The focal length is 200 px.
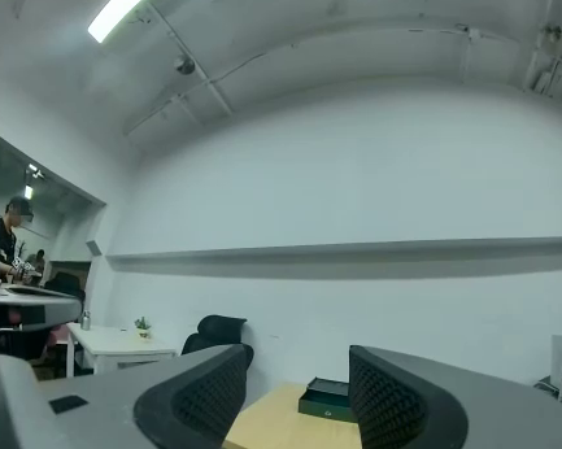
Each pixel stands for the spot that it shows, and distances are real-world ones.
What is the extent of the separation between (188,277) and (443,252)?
1.764 metres

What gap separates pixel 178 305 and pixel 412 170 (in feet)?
6.170

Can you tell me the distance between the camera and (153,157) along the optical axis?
8.326 ft

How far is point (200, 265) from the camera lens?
146.7cm

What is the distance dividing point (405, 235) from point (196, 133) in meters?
2.469

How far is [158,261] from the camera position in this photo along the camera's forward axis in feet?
5.600

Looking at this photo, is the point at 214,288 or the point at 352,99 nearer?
the point at 214,288

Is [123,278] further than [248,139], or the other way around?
[123,278]

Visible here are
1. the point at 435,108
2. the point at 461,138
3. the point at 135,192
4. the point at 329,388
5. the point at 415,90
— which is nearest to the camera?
the point at 329,388

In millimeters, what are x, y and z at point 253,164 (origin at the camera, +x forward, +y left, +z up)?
(1506, 212, 469)

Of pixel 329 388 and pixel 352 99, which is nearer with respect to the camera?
pixel 329 388

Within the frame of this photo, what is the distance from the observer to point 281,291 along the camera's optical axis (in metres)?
1.128

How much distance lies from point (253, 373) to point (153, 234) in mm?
1459

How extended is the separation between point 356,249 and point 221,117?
2160 mm

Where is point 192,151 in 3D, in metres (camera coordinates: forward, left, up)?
(2.055, 0.972, 0.824)

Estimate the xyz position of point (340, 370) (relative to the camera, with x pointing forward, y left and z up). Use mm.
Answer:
(800, -299, -737)

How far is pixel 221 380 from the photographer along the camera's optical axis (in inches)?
3.01

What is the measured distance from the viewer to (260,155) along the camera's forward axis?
5.015 feet

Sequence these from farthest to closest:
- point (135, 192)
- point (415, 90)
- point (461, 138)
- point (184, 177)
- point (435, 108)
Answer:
point (135, 192) > point (184, 177) > point (415, 90) > point (435, 108) > point (461, 138)

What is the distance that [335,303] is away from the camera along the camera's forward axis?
0.978 metres

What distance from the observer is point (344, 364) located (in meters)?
0.810

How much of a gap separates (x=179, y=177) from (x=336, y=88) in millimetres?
1736

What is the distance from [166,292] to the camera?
4.904 feet
